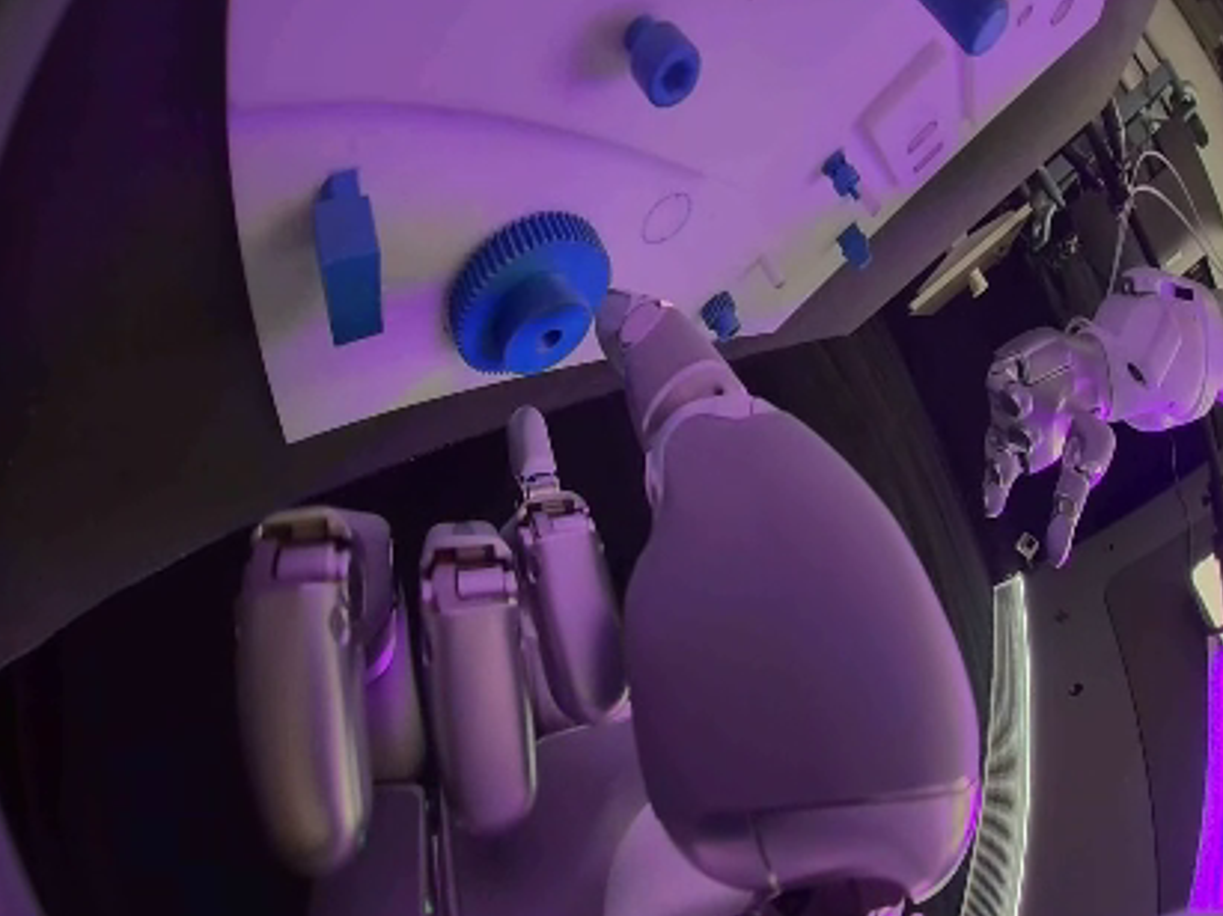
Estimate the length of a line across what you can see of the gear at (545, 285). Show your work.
Real size ≈ 5.5 cm
Edge pixels: (457, 344), (603, 247)
Size in the image = √((603 − 457)² + (344 − 247)²) = 175 px
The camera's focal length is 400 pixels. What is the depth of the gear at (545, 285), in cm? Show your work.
Distance from the camera = focal length × real size ÷ size in the image = 400 × 5.5 ÷ 175 = 12.6 cm
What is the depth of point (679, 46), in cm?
6.0
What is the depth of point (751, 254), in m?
0.212
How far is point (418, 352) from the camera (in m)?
0.129
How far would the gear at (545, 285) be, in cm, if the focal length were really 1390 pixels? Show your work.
Distance from the camera = focal length × real size ÷ size in the image = 1390 × 5.5 ÷ 175 = 43.7 cm
